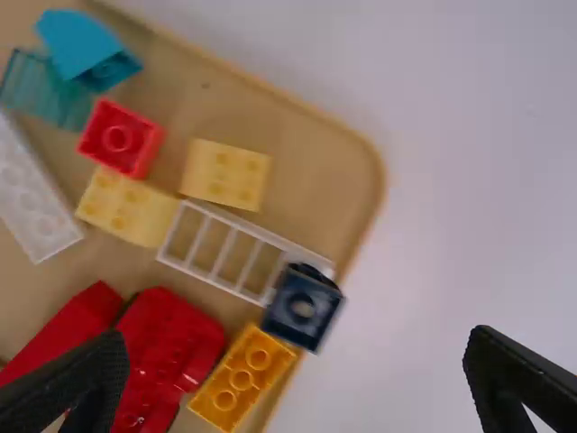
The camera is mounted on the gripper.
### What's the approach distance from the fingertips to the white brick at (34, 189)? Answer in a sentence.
In the gripper's forward direction, the gap from the tips to the white brick at (34, 189) measures 11.5 cm.

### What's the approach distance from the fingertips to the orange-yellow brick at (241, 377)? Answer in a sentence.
In the gripper's forward direction, the gap from the tips to the orange-yellow brick at (241, 377) measures 7.5 cm.

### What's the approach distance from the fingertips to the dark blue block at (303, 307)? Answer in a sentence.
In the gripper's forward direction, the gap from the tips to the dark blue block at (303, 307) measures 6.9 cm.

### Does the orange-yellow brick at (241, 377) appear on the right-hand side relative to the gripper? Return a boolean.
false

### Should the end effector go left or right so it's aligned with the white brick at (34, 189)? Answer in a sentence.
From the hand's current position, the white brick at (34, 189) is to the left.

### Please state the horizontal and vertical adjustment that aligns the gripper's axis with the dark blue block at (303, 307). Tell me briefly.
You'd move 0.3 cm to the right and 4.4 cm down.

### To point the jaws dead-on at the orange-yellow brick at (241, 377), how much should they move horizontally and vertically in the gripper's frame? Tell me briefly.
Move 3.3 cm to the left and 10.2 cm down.

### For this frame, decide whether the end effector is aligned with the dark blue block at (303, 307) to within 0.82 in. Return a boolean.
false

